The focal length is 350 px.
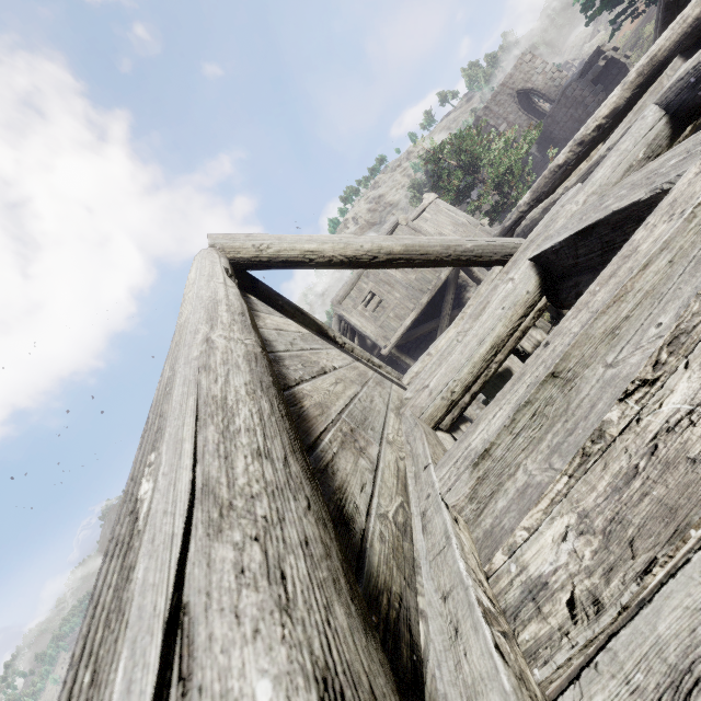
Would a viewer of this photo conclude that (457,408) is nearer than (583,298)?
No

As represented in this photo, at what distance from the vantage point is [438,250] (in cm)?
507

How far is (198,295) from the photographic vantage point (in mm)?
2047

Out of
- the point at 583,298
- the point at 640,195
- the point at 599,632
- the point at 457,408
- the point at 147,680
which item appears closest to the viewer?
the point at 147,680

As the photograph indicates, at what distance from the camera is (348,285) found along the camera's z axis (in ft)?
48.1

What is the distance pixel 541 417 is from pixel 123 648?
5.27 ft

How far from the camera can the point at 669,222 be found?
1.59 meters

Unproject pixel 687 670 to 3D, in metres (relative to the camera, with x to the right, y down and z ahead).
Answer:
(0.63, 0.60, 0.66)

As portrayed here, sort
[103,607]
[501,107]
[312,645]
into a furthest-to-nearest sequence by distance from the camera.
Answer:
1. [501,107]
2. [103,607]
3. [312,645]

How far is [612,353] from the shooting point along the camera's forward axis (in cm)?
144

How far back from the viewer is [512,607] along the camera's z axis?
1.08m

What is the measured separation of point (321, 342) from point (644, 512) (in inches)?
170

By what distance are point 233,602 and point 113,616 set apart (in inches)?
6.7

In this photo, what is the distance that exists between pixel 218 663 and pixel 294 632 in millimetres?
92

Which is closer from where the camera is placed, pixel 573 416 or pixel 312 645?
pixel 312 645

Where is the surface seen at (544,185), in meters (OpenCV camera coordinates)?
(3.99, -3.38, 7.19)

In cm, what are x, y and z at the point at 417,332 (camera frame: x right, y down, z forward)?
(286, -77, 1486)

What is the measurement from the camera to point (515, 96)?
2711cm

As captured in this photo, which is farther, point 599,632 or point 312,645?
point 599,632

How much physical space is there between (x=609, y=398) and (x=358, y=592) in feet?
3.76

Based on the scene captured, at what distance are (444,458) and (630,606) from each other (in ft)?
3.74

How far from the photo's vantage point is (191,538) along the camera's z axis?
54 cm

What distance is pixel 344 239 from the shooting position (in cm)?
468
